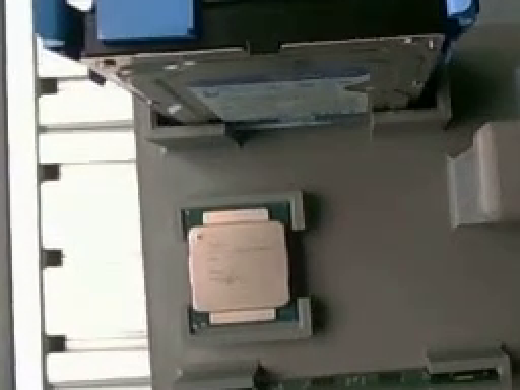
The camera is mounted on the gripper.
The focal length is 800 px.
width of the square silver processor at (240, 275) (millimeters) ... 42
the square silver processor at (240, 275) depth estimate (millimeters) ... 349
